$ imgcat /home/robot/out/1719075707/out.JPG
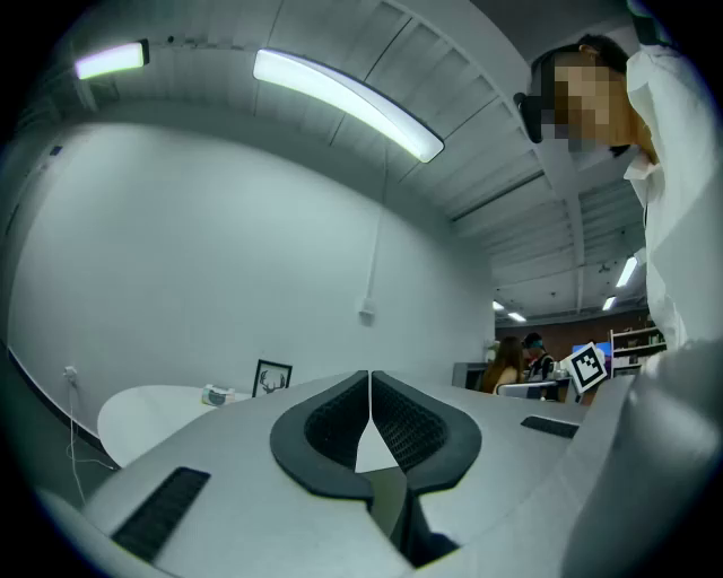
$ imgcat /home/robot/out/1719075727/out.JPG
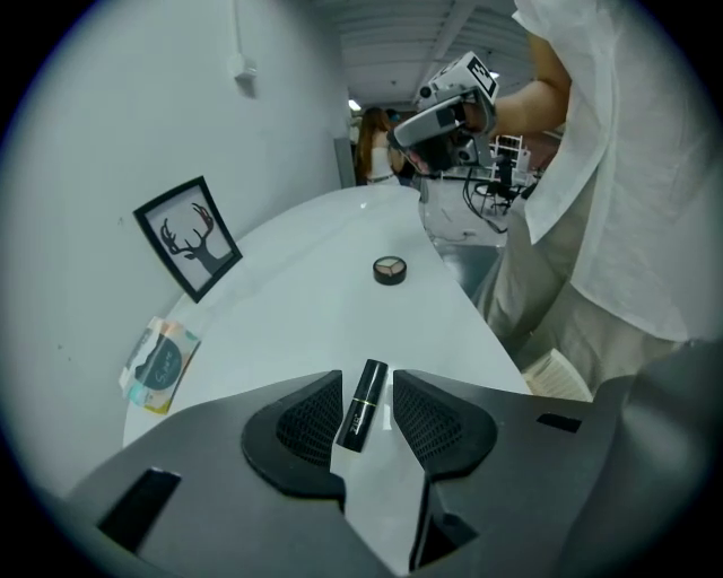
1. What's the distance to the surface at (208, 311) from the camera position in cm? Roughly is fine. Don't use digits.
twenty-four centimetres
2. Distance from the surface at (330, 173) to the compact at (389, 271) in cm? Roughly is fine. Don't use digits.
one hundred thirty-one centimetres
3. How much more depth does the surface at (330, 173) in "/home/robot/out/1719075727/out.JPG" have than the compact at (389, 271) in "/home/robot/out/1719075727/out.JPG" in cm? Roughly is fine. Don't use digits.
ninety-two centimetres
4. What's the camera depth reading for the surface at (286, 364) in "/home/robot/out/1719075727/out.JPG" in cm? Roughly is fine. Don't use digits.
seventeen centimetres
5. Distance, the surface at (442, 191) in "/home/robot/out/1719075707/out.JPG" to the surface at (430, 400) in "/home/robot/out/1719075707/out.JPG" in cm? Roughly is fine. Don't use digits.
one hundred eighty-six centimetres
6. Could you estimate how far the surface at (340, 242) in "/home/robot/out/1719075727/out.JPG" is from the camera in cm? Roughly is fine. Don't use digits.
thirty-five centimetres
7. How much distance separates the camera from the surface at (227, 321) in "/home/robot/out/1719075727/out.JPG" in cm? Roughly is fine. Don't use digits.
twenty-two centimetres
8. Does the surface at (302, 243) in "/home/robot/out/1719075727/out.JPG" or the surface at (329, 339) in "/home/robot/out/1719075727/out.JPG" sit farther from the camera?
the surface at (302, 243) in "/home/robot/out/1719075727/out.JPG"
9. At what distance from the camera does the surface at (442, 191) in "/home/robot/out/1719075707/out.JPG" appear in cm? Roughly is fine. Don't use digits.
one hundred forty-six centimetres
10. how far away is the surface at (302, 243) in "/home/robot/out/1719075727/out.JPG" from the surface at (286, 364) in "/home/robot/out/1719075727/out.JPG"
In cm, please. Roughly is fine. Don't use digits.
twenty-eight centimetres
